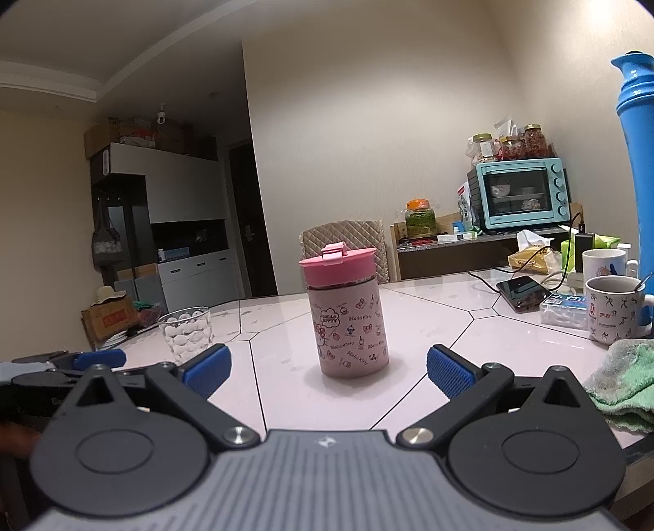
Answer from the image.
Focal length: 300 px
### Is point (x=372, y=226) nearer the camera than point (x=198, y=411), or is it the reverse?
point (x=198, y=411)

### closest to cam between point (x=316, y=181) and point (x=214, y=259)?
point (x=316, y=181)

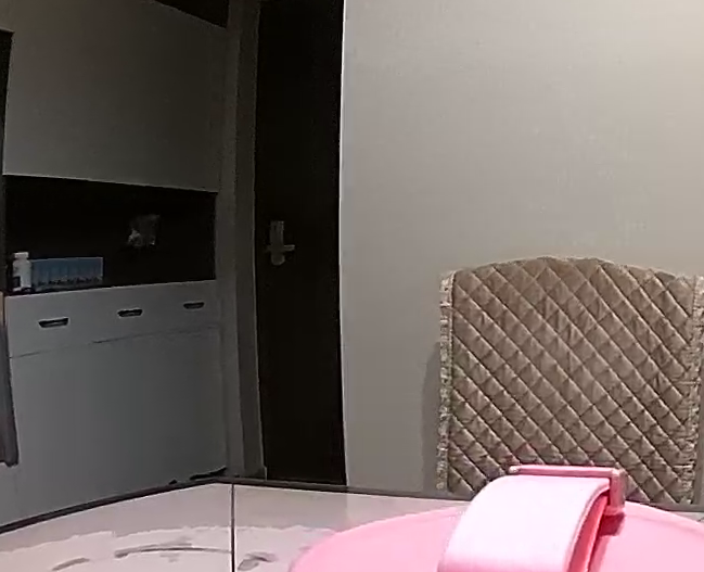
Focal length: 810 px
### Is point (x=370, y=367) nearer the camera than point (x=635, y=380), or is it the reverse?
point (x=635, y=380)

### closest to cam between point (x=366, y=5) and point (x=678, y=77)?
point (x=678, y=77)

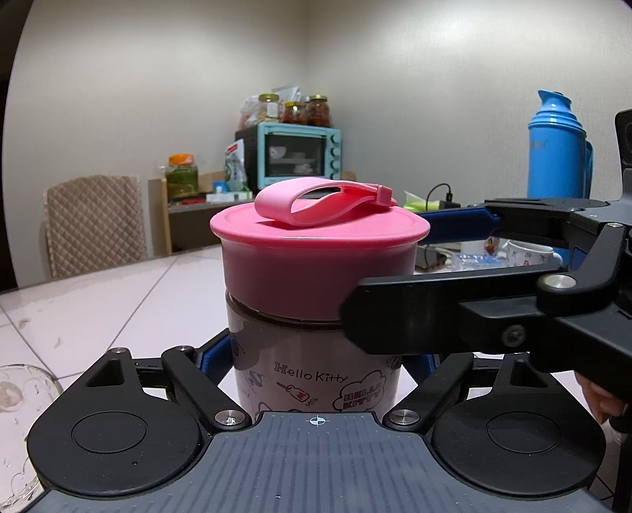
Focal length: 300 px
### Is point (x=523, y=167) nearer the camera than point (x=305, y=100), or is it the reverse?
point (x=523, y=167)

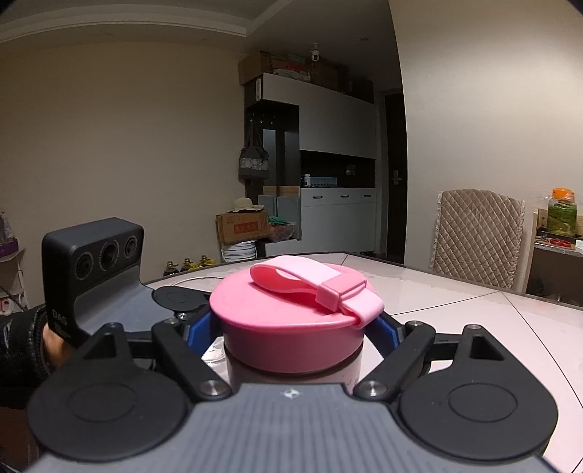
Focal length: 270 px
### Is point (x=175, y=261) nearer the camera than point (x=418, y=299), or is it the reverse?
point (x=418, y=299)

